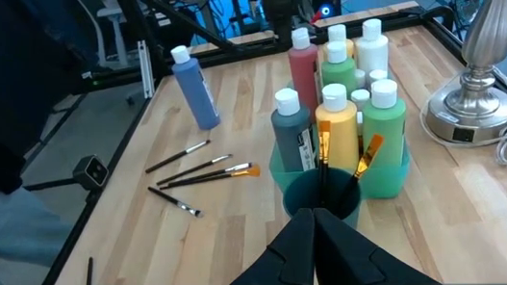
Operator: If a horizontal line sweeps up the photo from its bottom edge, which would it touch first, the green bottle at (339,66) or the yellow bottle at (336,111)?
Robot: the yellow bottle
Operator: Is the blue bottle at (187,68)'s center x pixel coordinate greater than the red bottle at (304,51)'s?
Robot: no
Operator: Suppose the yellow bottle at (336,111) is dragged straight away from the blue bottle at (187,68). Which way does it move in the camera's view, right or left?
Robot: right
